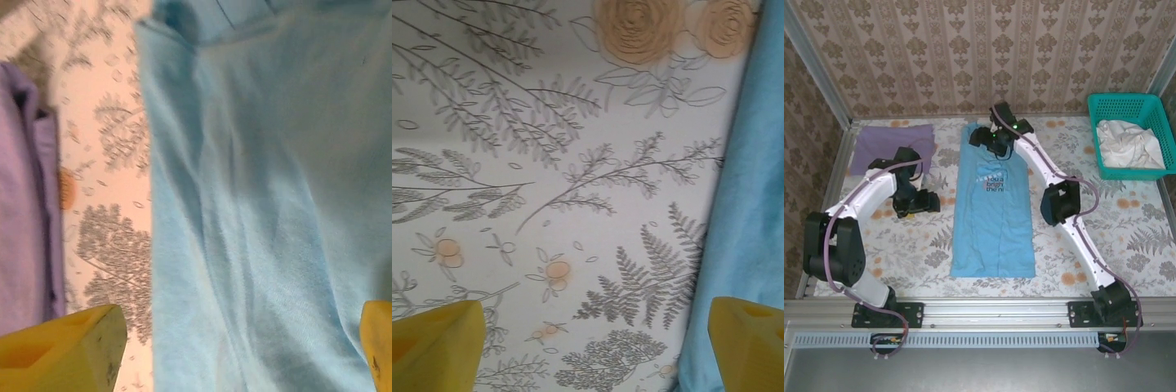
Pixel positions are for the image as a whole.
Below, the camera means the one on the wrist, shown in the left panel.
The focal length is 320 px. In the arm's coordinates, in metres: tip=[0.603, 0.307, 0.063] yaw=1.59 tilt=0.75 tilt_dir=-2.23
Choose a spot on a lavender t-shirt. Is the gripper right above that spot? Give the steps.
Lavender t-shirt: pixel (12, 204)
Going straight down, the gripper lands at: (291, 290)
Gap right in the picture ~ -0.209 m
Gap up in the picture ~ 0.034 m
Picture right, in the arm's axes = (cos(yaw), sin(yaw)) = (cos(1.59), sin(1.59)) = (-0.019, 1.000)
Picture up, in the arm's axes = (-sin(yaw), cos(yaw)) = (-1.000, -0.019)
Move = gap right * picture right + gap up * picture up = -0.209 * (-0.019, 1.000) + 0.034 * (-1.000, -0.019) = (-0.030, -0.210) m
Target = tip + move = (0.603, 0.307) + (-0.030, -0.210) = (0.573, 0.097) m
Distance to move = sqrt((-0.030)**2 + (-0.210)**2) = 0.212 m
Lined up (within 0.02 m)? 0.212 >= 0.02, so no
